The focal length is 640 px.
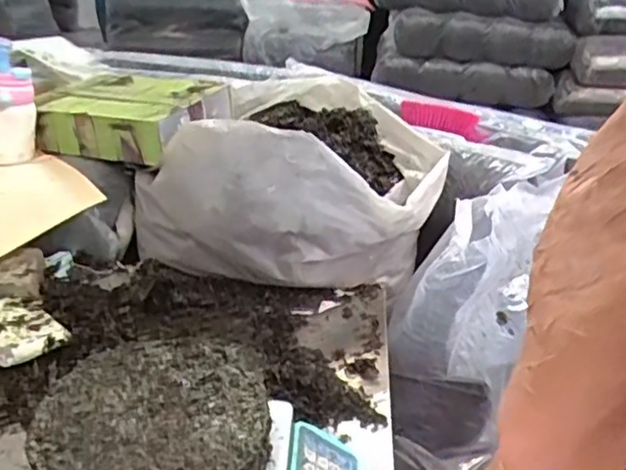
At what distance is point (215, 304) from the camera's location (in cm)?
98.1

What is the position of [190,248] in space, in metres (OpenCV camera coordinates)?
(-0.211, 0.023, 1.108)

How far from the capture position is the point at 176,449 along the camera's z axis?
556 mm

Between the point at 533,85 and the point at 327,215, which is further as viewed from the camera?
the point at 533,85

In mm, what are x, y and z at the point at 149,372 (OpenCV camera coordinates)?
(-162, 136, 640)

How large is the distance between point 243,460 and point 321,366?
1.302ft

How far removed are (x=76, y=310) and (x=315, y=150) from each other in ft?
1.488

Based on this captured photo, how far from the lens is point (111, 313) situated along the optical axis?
1.014 meters

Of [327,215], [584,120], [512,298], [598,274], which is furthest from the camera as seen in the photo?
[584,120]

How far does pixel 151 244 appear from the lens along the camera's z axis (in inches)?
45.03

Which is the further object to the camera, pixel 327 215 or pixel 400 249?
pixel 400 249

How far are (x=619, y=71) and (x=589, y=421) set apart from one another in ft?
8.654

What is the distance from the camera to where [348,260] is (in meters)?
1.050

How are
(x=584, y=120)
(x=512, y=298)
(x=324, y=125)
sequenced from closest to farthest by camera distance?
(x=512, y=298), (x=324, y=125), (x=584, y=120)

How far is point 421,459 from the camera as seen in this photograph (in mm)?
1105

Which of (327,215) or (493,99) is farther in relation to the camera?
(493,99)

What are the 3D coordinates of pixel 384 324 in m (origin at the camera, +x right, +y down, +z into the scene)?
(0.116, 0.144, 1.038)

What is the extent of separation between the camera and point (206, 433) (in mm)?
574

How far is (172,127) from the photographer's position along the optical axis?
3.489ft

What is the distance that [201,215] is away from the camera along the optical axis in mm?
1062

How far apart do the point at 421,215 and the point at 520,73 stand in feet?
5.903

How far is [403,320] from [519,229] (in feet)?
1.079

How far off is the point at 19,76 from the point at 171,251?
470 mm
